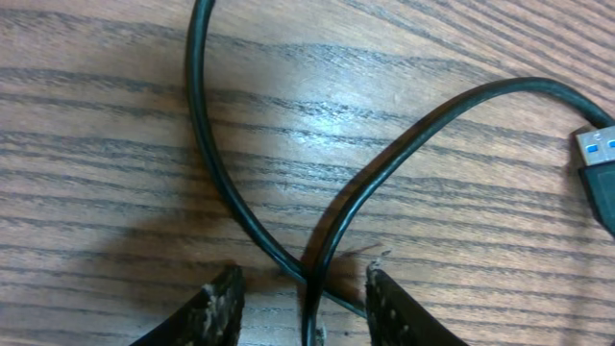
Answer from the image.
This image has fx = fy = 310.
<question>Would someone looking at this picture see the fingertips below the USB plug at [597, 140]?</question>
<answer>Yes</answer>
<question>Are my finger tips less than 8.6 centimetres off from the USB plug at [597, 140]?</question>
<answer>No</answer>
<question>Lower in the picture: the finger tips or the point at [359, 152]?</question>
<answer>The finger tips</answer>
